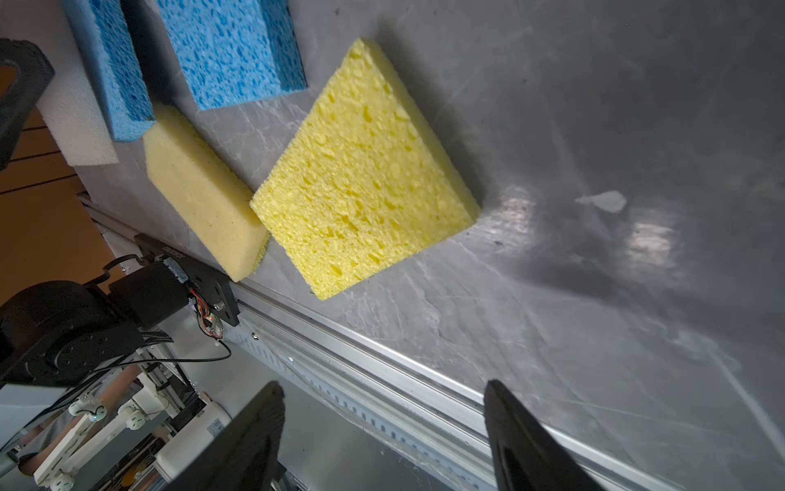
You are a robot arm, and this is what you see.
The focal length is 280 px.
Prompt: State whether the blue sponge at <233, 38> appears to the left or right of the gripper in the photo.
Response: Left.

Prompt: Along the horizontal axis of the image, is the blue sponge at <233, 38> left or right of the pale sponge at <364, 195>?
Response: Left.

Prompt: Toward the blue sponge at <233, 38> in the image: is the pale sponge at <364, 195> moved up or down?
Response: Up.

